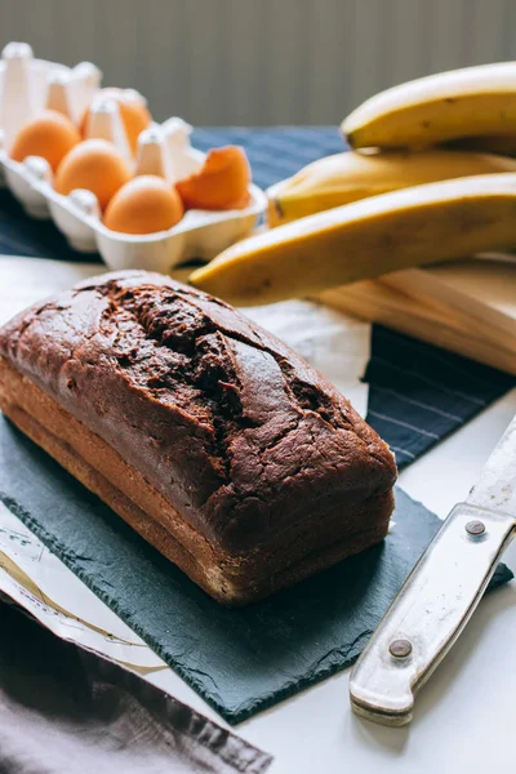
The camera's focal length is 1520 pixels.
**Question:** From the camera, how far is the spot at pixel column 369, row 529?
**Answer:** about 70.3cm

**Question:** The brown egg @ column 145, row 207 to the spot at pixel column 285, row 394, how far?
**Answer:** about 22.9cm

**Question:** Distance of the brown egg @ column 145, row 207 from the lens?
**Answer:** about 88.4cm

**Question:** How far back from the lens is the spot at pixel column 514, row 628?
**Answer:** about 67.0cm

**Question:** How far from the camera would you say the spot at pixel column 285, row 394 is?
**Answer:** about 69.9cm

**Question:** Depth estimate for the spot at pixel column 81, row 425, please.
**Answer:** about 73.6cm

